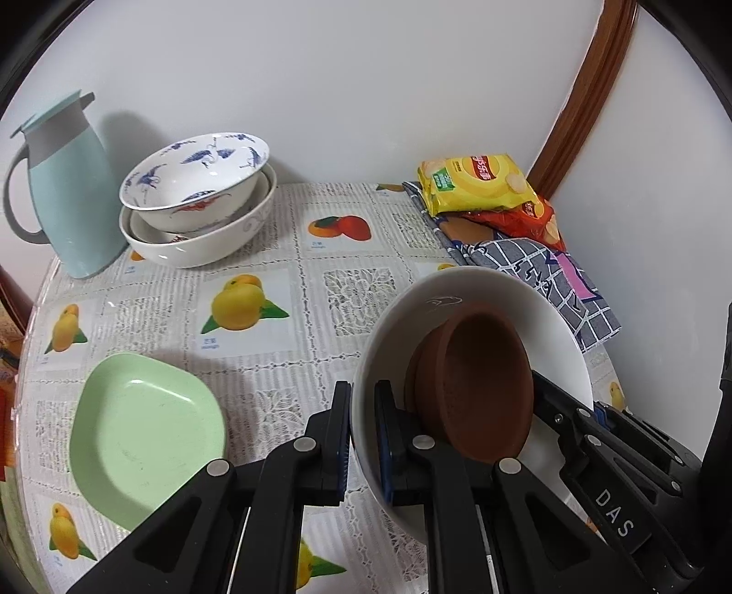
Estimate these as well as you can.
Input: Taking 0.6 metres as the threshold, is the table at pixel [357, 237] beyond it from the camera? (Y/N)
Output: N
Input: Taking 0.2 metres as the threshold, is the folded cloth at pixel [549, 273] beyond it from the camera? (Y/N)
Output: Y
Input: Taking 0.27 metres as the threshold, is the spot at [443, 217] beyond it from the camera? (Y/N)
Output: Y
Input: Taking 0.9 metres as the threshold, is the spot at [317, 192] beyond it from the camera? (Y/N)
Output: N
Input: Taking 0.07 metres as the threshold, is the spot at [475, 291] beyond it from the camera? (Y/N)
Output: Y
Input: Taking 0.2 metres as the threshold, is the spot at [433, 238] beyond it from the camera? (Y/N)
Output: Y
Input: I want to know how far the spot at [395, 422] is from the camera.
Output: 0.086 metres
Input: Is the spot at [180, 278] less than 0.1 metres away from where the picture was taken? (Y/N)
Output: N
